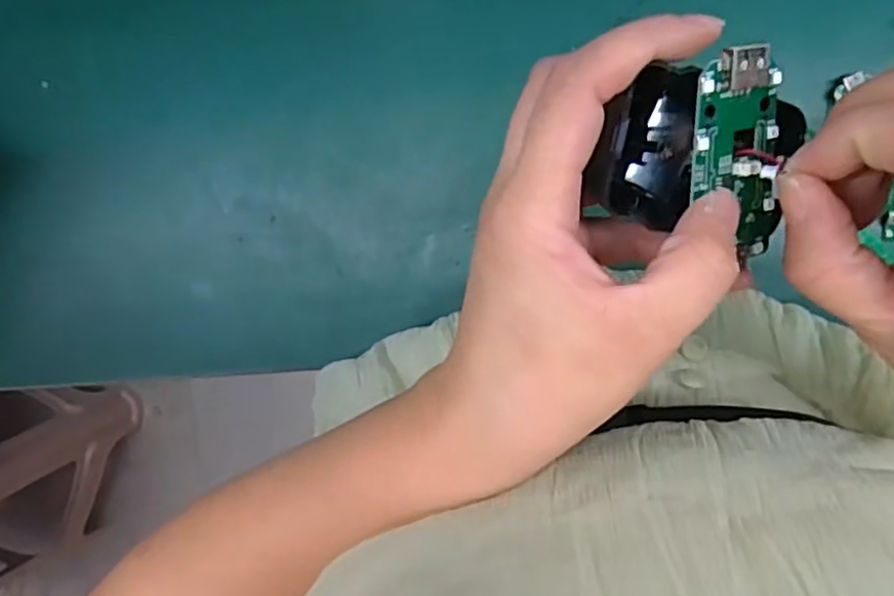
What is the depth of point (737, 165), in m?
0.19
